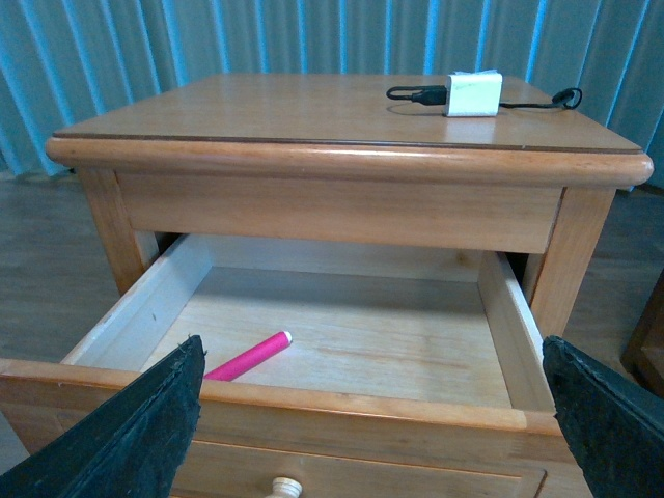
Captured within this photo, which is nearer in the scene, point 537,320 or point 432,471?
point 432,471

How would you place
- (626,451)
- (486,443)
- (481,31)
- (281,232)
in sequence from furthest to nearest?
(481,31) > (281,232) > (486,443) > (626,451)

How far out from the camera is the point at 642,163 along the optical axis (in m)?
0.290

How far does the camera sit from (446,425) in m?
0.213

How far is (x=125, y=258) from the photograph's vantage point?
408 mm

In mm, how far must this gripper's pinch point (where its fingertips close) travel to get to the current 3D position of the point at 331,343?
318

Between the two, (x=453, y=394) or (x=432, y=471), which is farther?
(x=453, y=394)

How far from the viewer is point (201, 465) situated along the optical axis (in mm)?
262

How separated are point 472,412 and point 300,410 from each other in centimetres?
9.1

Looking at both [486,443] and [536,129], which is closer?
[486,443]

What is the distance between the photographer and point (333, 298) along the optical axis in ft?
1.556

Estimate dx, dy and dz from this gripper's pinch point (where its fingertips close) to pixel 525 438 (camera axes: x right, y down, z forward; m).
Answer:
(0.091, 0.072, 0.110)

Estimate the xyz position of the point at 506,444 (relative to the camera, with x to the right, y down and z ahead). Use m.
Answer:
(0.091, 0.100, 0.215)

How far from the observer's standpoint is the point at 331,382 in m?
0.368

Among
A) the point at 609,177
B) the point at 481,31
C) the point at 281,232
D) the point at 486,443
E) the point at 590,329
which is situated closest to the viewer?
the point at 486,443

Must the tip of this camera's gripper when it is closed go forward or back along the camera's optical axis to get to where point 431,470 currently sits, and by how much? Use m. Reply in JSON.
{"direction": "forward", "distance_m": 0.134}

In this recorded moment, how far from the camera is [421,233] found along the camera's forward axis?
347 mm

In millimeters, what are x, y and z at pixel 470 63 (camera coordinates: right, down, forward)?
(418, -578, 1245)

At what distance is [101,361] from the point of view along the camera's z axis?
0.323 m

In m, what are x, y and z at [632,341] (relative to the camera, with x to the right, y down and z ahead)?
(0.573, 0.168, 0.781)

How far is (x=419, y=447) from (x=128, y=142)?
1.017 feet

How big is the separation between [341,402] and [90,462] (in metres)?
0.175

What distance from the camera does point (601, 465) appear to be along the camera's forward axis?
0.081 m

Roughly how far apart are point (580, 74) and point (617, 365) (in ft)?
3.060

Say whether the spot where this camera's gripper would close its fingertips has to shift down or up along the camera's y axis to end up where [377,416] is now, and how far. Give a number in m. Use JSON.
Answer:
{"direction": "down", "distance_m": 0.063}

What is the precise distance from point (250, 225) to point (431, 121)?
0.184m

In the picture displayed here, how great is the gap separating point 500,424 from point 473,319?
236 mm
